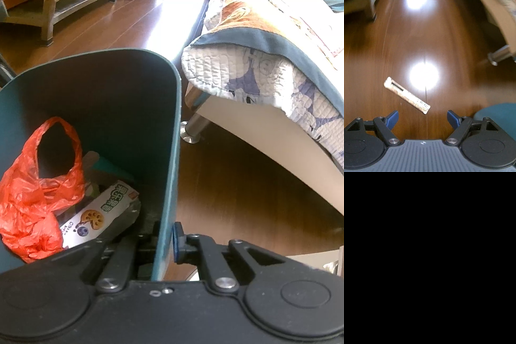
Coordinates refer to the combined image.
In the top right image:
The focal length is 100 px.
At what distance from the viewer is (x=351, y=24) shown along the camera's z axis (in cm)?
25.3

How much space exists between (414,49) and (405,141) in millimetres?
301

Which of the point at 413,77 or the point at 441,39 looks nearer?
the point at 413,77

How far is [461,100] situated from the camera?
328 mm

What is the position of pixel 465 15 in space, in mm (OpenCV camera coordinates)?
(213, -413, 441)

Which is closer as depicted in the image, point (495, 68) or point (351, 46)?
point (351, 46)

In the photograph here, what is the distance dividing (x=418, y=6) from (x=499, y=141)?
1.739ft

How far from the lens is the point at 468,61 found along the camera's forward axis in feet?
1.206

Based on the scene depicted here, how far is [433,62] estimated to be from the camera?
1.056 ft

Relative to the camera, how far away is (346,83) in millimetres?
226

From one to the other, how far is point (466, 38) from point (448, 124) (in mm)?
372

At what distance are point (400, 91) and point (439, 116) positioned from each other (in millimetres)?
140

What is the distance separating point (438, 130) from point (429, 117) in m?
0.053

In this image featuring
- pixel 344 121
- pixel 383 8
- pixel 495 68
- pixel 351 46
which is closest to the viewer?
pixel 344 121

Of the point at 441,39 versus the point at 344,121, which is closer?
the point at 344,121

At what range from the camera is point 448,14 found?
0.398m

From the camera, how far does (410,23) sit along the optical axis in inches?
12.89

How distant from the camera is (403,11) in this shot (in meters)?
0.332

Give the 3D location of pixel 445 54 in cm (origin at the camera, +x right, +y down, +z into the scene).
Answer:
(5.7, -11.3, 34.2)

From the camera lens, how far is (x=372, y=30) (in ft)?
0.916

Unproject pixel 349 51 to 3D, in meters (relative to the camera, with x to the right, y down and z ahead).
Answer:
(-0.278, -0.123, 0.242)

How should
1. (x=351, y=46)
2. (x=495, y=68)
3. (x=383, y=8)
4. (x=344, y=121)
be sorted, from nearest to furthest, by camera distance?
1. (x=344, y=121)
2. (x=351, y=46)
3. (x=383, y=8)
4. (x=495, y=68)

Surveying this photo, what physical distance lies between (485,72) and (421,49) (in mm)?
293
